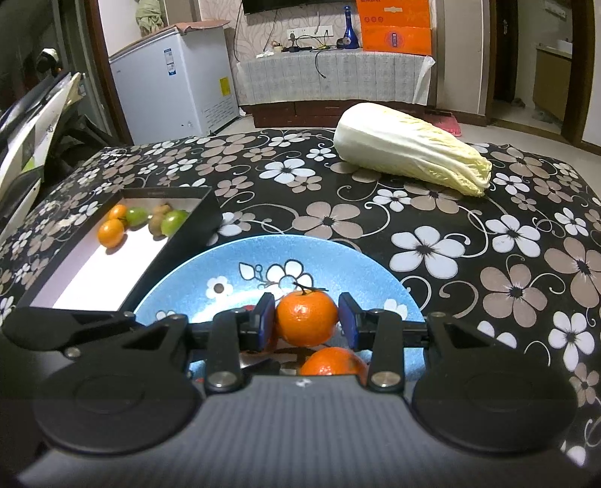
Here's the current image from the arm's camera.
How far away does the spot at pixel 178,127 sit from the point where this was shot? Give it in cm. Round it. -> 179 centimetres.
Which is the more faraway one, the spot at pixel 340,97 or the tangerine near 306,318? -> The spot at pixel 340,97.
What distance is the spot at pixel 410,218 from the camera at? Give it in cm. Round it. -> 28 centimetres.
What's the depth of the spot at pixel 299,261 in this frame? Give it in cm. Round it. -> 22 centimetres.
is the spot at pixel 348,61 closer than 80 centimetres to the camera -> No.
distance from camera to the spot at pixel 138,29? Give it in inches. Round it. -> 65 inches.
